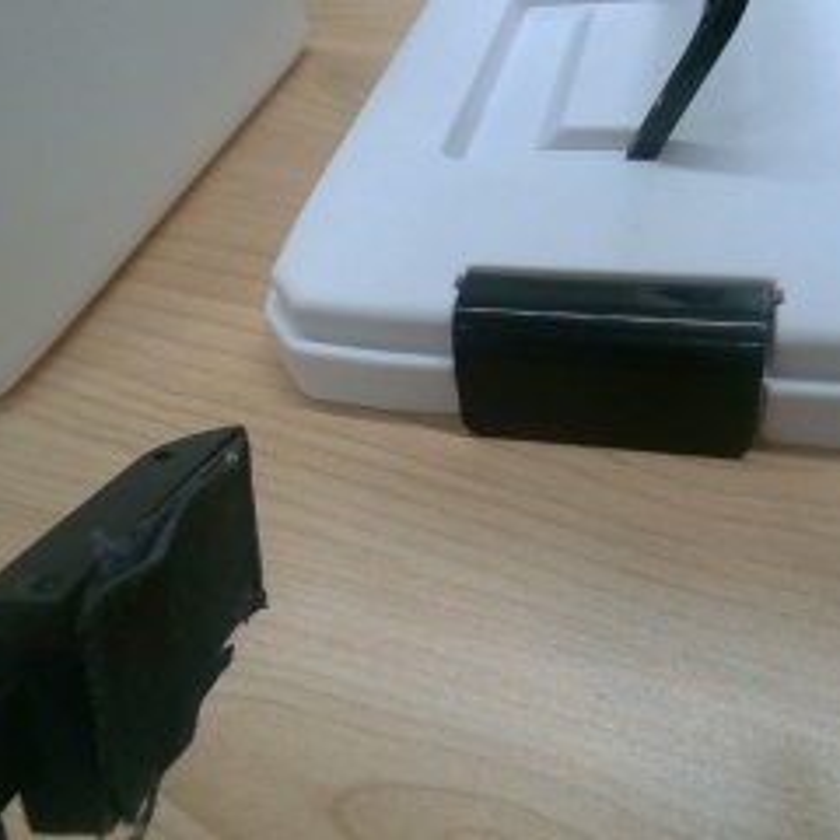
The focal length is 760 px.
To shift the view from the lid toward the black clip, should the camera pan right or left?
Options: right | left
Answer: left
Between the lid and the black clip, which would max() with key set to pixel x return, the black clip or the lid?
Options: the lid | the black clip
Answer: the lid
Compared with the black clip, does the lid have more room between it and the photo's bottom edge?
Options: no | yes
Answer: yes
